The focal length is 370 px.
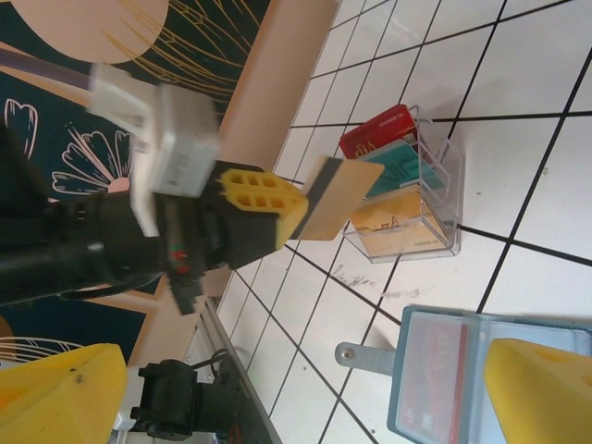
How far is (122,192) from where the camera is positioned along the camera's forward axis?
0.232 metres

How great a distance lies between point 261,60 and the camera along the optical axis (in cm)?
73.2

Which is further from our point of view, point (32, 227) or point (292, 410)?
point (292, 410)

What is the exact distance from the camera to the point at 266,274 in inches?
23.34

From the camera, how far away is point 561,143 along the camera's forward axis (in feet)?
0.851

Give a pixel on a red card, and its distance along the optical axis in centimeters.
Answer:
(435, 356), 28.0 centimeters

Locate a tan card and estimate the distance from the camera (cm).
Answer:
(340, 196), 27.0 cm

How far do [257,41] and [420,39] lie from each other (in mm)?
388

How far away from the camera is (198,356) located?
0.734 m

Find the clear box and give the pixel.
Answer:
[435,199]

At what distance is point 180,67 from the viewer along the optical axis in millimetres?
681

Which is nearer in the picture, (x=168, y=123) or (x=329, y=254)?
(x=168, y=123)

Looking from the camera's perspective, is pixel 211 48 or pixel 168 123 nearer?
pixel 168 123

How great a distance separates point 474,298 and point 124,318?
68.3cm

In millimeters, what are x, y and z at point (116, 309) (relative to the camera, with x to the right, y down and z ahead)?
(-360, 167, 728)

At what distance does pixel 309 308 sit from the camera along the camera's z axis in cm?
46.3

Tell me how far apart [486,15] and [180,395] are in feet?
1.804

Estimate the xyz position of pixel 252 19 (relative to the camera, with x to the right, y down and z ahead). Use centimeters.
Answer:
(-8.6, -40.4, 71.2)

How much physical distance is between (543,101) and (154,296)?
72.3 centimetres

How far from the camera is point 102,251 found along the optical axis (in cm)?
21.1
